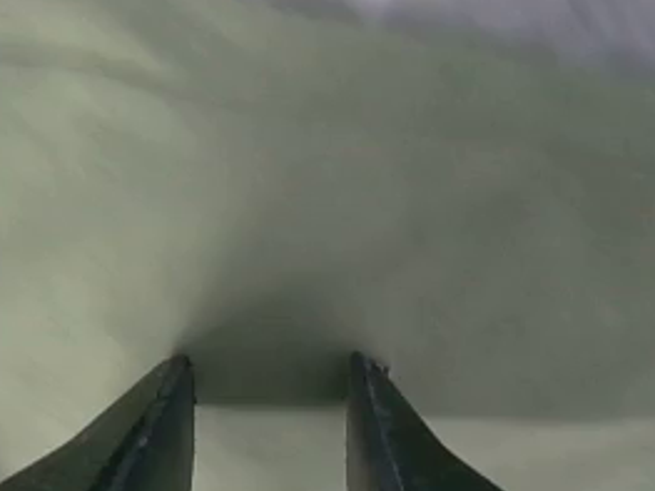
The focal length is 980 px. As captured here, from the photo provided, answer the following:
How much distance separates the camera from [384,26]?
0.13 meters

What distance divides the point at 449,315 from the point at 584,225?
0.077 feet

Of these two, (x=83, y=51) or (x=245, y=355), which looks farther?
(x=245, y=355)

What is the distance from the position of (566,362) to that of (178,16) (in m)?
0.08

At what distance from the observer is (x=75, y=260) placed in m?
0.14

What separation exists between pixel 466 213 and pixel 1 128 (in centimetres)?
6.4

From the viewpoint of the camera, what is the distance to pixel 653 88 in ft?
0.42

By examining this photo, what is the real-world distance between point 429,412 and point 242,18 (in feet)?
0.22

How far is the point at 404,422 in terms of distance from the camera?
116 millimetres

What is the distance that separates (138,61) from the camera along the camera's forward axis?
0.409 ft

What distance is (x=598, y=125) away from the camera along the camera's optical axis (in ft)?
0.43

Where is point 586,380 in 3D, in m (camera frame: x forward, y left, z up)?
(0.152, -0.040, -0.021)

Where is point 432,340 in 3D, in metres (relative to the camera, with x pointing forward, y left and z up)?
(0.148, -0.016, -0.014)

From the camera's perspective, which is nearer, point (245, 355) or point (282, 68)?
point (282, 68)

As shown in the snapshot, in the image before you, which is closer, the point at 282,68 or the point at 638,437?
the point at 282,68

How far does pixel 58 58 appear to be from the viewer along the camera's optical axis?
0.12 metres

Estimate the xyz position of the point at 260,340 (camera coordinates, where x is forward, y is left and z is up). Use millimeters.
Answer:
(147, 10, -14)

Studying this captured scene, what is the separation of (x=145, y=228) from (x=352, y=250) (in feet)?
0.10

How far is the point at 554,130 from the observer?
0.13 m

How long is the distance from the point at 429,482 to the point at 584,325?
2.33 inches

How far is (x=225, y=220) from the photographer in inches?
5.35
